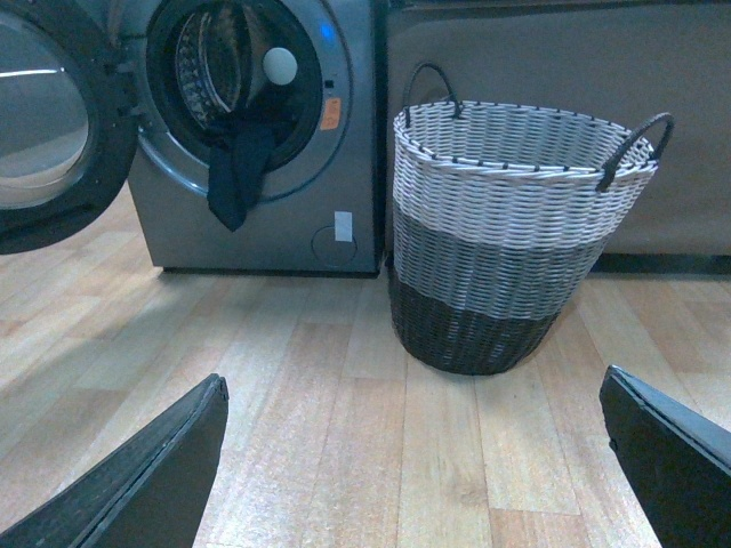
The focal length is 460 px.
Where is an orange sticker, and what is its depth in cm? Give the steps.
Pixel: (334, 105)
Edge pixels: (329, 129), (335, 98)
Size in pixels = sqrt((335 - 329)^2 + (129 - 98)^2) = 32 px
Actual size ≈ 6.4 cm
Depth = focal length * actual size / size in pixels = 460 * 6.4 / 32 = 92.0 cm
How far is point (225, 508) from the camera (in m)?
0.65
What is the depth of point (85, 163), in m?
0.90
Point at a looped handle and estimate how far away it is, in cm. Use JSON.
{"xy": [605, 183], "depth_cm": 63.8}
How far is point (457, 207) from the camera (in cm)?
70.4
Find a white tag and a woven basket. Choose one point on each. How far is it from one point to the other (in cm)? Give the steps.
White tag: pixel (344, 217), depth ≈ 107.2 cm
Woven basket: pixel (514, 194), depth ≈ 65.6 cm
Difference across the image ≈ 26.6 cm
Depth difference = 107.2 - 65.6 = 41.6 cm
Straight-line distance = sqrt(difference across the image^2 + depth difference^2) = sqrt(26.6^2 + 41.6^2) = 49.4 cm
